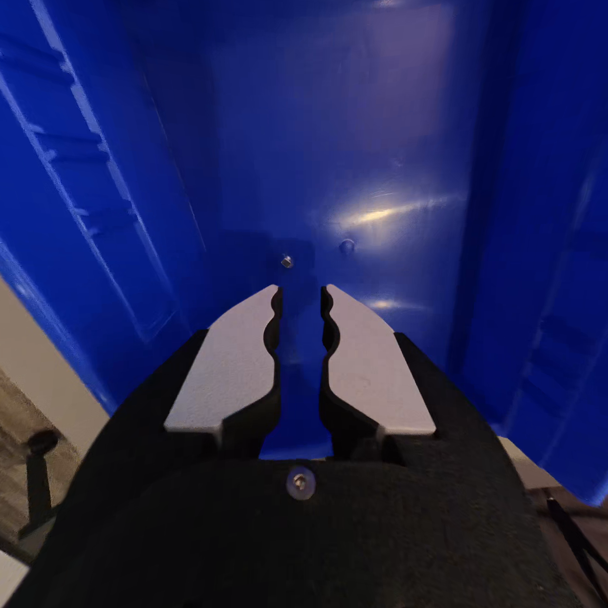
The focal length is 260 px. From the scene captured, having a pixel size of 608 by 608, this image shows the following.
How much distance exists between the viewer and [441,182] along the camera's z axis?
15.2cm

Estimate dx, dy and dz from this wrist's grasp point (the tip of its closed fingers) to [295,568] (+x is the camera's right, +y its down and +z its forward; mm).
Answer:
(0, 49, -105)

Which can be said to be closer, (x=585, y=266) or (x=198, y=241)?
(x=585, y=266)

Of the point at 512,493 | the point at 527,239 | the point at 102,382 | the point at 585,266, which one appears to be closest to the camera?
the point at 512,493

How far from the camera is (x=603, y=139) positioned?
101 mm

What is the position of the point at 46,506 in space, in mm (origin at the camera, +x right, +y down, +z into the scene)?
(-1036, 814, 1024)

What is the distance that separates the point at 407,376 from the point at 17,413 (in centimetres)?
194.0

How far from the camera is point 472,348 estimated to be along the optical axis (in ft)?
0.663

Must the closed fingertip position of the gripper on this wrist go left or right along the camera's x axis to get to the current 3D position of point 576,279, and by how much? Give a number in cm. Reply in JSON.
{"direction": "right", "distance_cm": 13.0}

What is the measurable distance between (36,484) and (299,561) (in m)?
1.723

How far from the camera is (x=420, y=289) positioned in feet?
0.606

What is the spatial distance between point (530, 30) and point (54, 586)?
0.769 feet

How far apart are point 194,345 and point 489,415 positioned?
0.733ft

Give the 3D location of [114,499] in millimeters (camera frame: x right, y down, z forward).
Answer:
(-37, 38, 50)

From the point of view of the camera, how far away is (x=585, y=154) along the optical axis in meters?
0.107

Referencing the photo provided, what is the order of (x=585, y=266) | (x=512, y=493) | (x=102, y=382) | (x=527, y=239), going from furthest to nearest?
(x=527, y=239) > (x=585, y=266) > (x=102, y=382) > (x=512, y=493)

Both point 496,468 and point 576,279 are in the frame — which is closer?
point 496,468

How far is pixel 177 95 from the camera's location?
0.427 ft

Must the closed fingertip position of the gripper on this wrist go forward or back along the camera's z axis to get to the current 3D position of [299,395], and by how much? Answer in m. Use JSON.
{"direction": "forward", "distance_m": 0.089}

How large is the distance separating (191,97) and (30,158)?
0.088 meters

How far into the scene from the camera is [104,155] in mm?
98

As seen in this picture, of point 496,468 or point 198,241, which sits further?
point 198,241

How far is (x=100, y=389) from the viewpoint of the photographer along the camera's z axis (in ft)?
0.285

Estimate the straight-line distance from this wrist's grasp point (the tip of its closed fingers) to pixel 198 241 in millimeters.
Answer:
74

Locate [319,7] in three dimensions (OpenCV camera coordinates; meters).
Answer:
(0.007, -0.135, 0.116)

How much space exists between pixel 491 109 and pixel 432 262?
0.086 meters

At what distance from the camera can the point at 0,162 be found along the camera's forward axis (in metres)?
0.067
